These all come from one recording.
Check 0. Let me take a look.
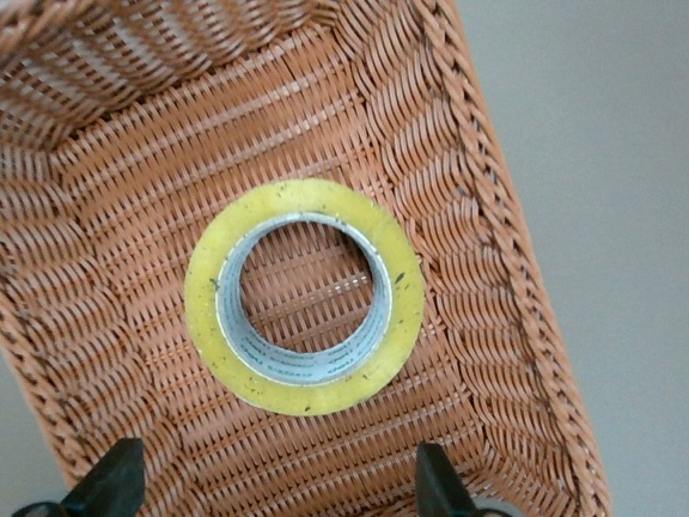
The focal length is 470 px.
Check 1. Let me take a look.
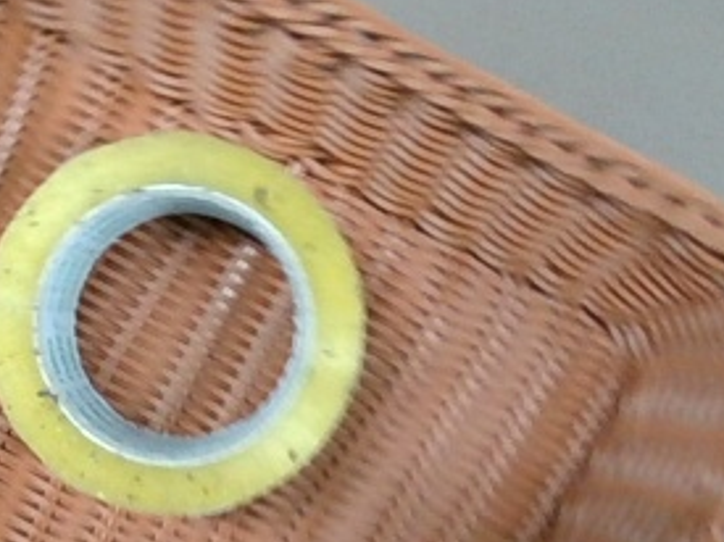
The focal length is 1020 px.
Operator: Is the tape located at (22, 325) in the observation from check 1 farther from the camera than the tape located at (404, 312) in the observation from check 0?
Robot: Yes.
